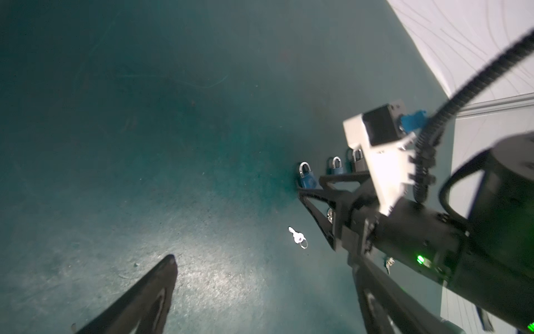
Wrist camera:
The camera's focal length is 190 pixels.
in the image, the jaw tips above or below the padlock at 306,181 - below
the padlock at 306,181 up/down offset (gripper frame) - 63 mm down
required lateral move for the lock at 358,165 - right
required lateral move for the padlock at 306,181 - right
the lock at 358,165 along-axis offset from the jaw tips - 238 mm
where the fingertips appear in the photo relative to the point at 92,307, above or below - above
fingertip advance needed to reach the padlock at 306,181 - 172 mm
